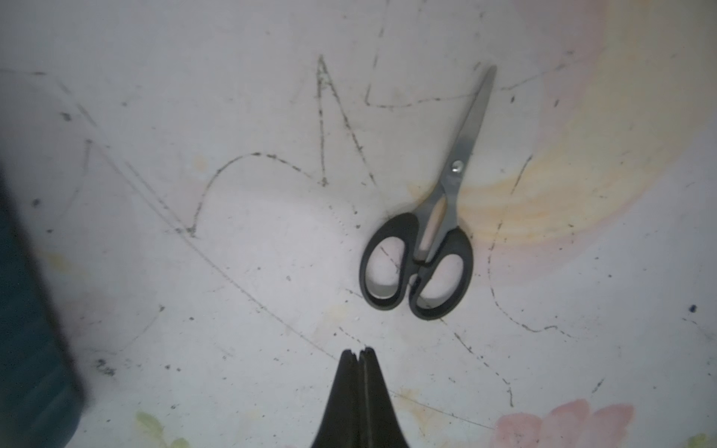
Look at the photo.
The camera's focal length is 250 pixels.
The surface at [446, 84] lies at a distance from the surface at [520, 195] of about 6 centimeters.
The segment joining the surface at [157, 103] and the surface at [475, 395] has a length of 24 centimeters.
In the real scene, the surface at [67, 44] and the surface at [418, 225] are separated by 16 centimeters, point to point.
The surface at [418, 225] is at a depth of 13 centimeters.
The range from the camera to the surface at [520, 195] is 12 centimeters.
